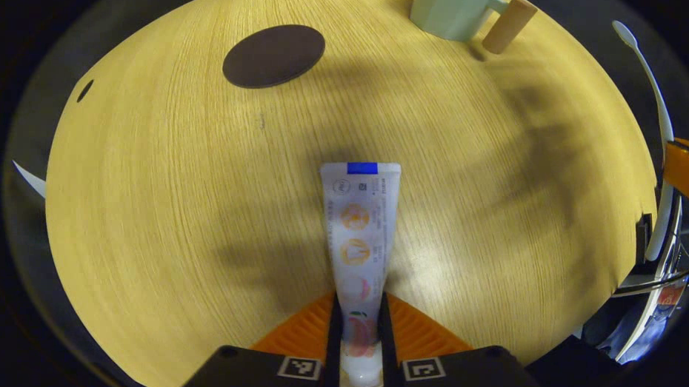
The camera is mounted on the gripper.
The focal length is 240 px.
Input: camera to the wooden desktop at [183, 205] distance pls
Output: 15.5 cm
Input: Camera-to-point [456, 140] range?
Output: 15.1 cm
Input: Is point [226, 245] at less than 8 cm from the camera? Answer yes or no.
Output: no
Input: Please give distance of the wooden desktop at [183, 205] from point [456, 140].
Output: 21.2 cm
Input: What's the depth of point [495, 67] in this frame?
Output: 15.7 cm
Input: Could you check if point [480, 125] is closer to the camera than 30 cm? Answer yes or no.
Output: yes
